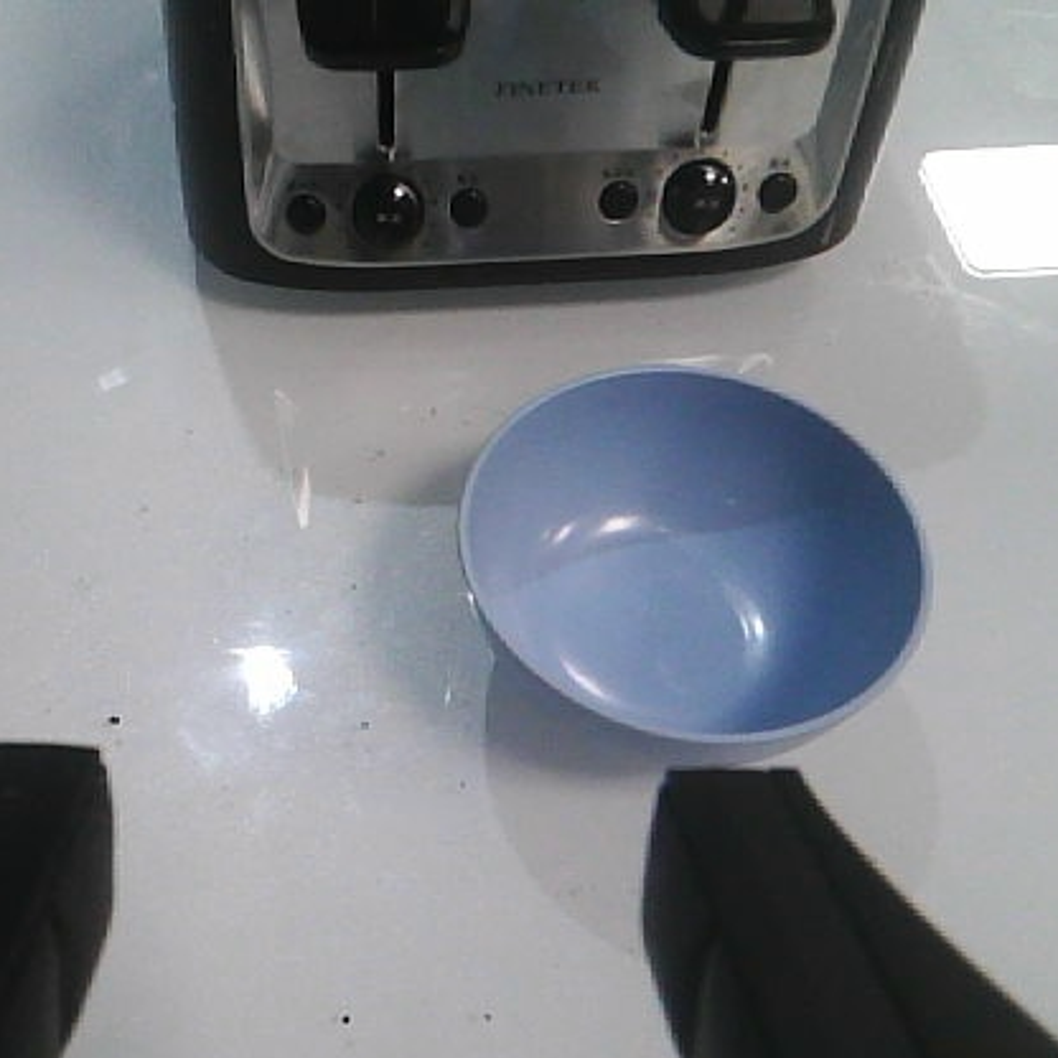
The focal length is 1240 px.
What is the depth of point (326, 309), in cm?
49.8
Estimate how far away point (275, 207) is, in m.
0.457
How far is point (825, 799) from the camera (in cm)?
37.6
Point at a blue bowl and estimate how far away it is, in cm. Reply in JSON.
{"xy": [687, 548], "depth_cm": 41.9}
